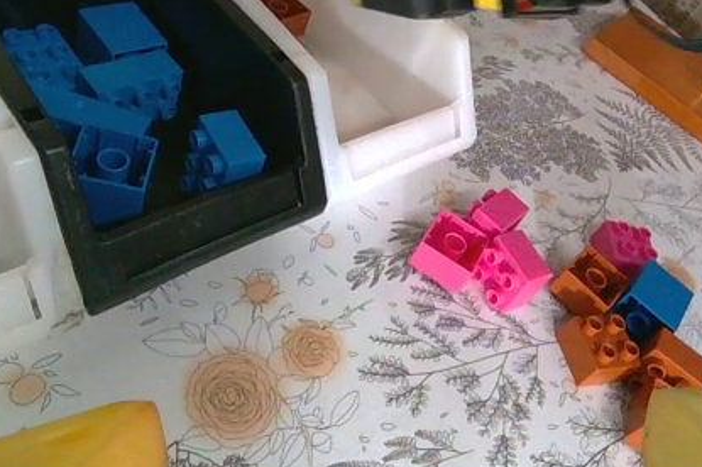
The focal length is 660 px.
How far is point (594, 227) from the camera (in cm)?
43.7
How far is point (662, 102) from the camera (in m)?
0.57
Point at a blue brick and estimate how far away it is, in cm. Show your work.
Pixel: (117, 29)
Endpoints: (78, 37), (155, 25)
Size in pixels = sqrt((155 - 78)**2 + (37 - 25)**2) = 78 px
Actual size ~ 4.0 cm
Distance from the camera = focal length * actual size / size in pixels = 660 * 4.0 / 78 = 33.8 cm
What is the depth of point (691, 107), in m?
0.57
